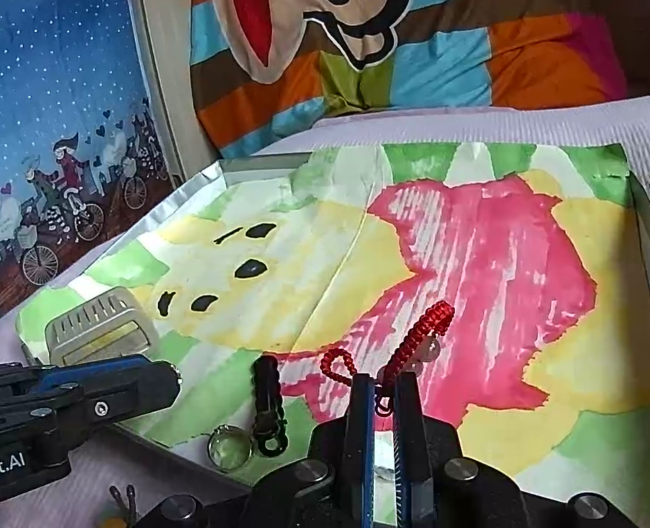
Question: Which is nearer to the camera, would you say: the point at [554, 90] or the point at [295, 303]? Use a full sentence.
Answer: Comparing how far the point at [554, 90] and the point at [295, 303] are from the camera, the nearer is the point at [295, 303].

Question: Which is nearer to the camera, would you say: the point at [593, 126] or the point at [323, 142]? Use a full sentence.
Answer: Comparing how far the point at [593, 126] and the point at [323, 142] are from the camera, the nearer is the point at [593, 126].

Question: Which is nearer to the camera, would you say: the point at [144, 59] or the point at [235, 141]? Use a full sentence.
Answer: Comparing how far the point at [144, 59] and the point at [235, 141] are from the camera, the nearer is the point at [144, 59].

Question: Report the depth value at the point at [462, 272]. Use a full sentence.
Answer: From the viewpoint of this photo, the point at [462, 272] is 23.2cm away.

